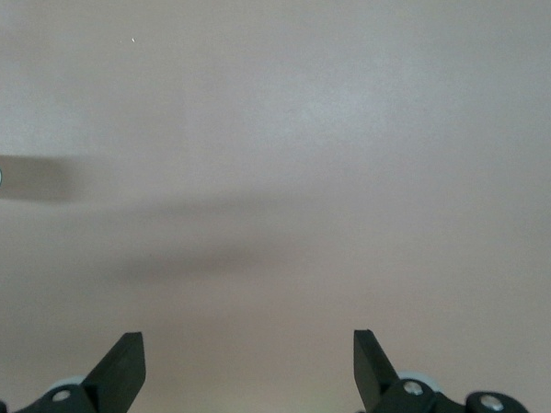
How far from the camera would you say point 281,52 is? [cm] 58.1
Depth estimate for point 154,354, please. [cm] 67.2
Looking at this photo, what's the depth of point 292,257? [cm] 63.9
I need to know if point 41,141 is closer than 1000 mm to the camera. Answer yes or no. Yes.
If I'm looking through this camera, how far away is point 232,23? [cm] 57.4
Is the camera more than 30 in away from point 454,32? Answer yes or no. No.
